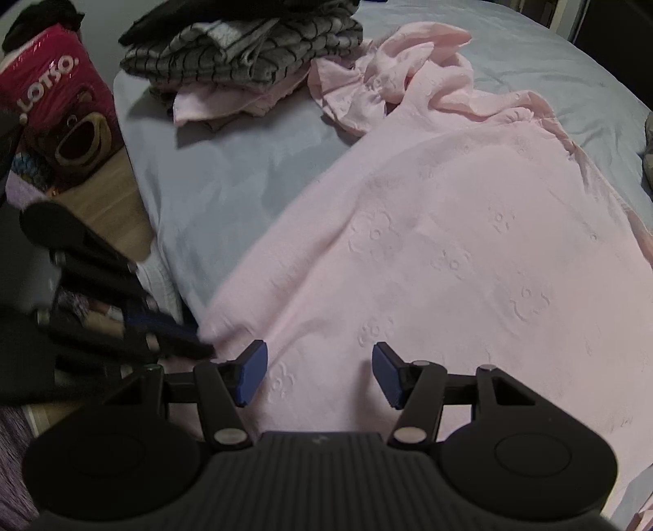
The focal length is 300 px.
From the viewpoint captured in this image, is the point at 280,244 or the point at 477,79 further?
the point at 477,79

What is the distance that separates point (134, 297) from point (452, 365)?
190 mm

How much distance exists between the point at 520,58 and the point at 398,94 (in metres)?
0.48

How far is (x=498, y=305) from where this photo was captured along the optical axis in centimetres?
18.5

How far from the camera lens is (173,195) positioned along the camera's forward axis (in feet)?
0.89

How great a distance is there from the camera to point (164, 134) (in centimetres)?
31.4

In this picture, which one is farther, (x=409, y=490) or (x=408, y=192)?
(x=408, y=192)

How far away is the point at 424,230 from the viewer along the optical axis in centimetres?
21.1

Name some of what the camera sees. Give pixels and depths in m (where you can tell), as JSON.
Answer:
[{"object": "red LOTSO bag", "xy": [57, 106]}, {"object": "light blue bed sheet", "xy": [228, 163], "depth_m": 0.277}]

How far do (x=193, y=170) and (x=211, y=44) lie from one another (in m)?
0.13

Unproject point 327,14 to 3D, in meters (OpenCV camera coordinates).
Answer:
(0.007, -0.293, 0.252)

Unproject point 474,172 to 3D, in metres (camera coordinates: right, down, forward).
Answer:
(0.135, -0.092, 0.237)

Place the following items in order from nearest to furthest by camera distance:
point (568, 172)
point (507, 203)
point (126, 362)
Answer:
point (126, 362) → point (507, 203) → point (568, 172)

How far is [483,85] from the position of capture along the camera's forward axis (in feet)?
1.12

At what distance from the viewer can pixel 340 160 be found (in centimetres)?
23.8

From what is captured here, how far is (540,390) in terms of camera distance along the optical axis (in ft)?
0.52

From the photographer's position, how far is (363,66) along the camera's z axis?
0.950 feet

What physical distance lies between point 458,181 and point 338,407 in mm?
198
